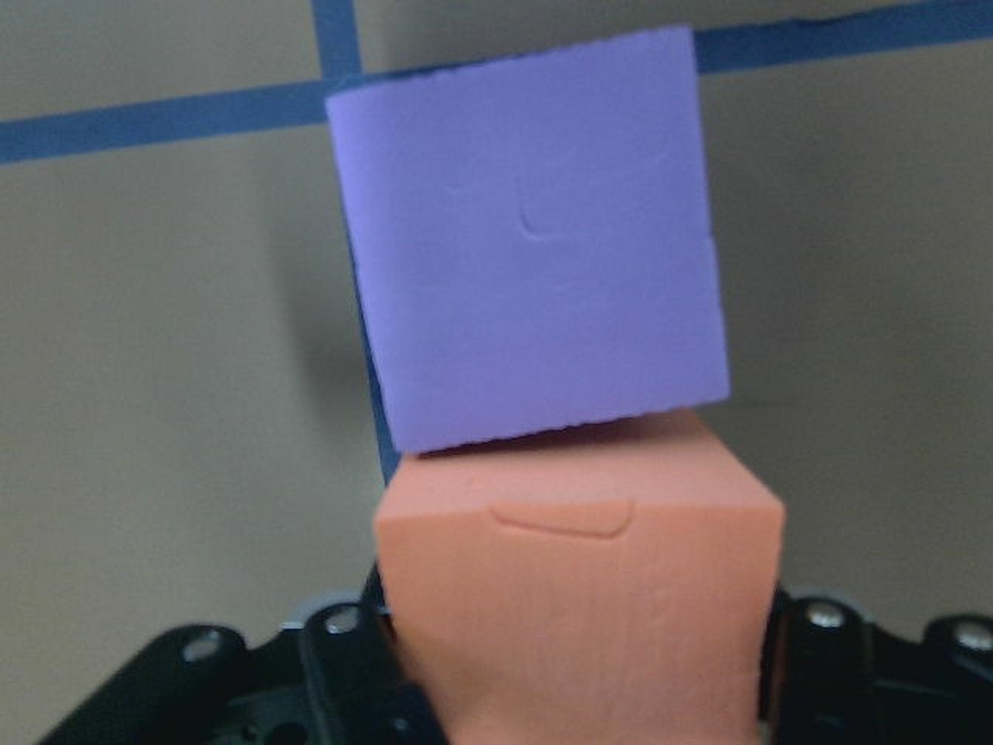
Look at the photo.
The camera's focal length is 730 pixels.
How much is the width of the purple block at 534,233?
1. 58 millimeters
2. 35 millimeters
1. 58 millimeters
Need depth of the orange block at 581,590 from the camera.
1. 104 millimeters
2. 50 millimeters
1. 104 millimeters
